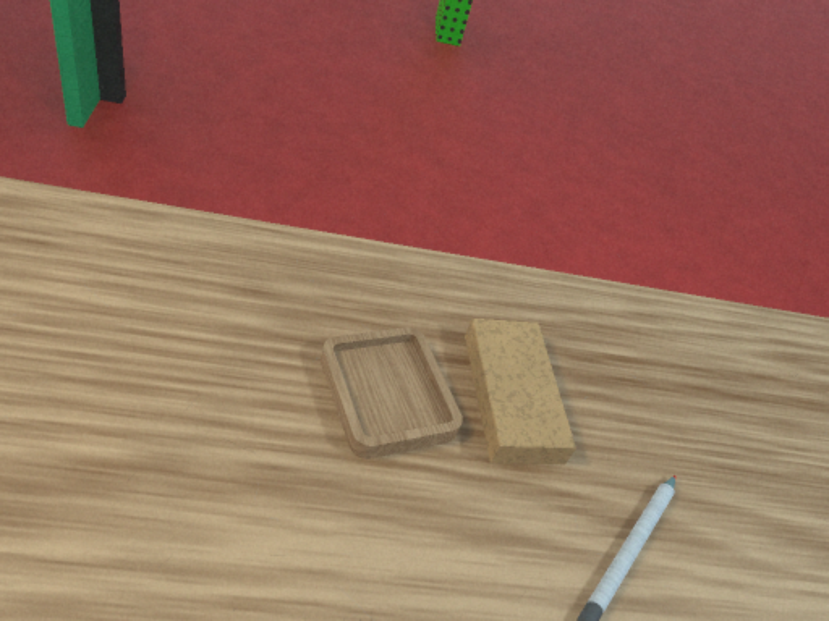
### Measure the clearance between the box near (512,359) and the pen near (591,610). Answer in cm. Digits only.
5.4

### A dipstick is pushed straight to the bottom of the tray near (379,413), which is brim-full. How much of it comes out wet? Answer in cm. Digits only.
0.8

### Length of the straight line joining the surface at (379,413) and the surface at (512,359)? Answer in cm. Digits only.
10.1

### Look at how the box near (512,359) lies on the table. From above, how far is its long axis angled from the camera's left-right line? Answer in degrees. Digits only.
84

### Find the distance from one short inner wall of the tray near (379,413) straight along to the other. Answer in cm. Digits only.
7.4

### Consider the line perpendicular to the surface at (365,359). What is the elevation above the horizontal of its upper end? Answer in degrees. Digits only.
90

